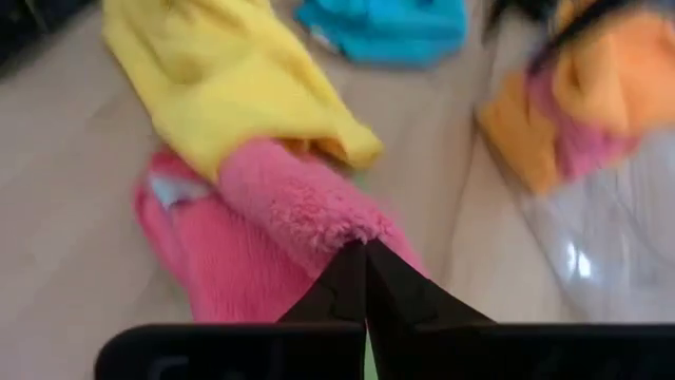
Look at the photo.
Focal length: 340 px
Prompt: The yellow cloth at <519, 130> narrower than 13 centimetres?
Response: yes

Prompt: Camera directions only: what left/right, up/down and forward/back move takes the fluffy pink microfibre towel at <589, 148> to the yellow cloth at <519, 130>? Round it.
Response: left by 4 centimetres, then up by 2 centimetres, then forward by 3 centimetres

